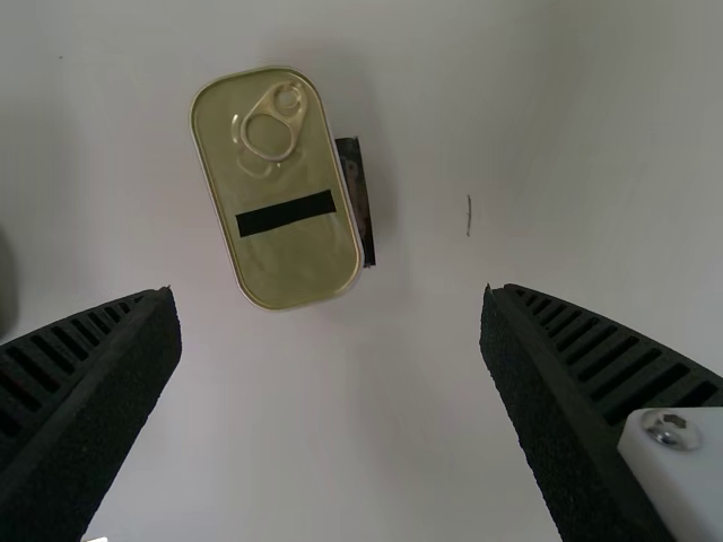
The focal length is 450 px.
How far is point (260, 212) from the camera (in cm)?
19.0
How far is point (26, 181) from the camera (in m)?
0.221
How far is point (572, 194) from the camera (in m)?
0.251
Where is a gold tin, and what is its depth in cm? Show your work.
Location: (267, 151)
Edge pixels: (243, 72), (312, 301)
Size in pixels = √((312 - 243)² + (301 - 72)²) = 239 px
Physical size ≈ 9.9 cm
Distance from the camera = focal length × physical size / size in pixels = 450 × 9.9 / 239 = 18.6 cm
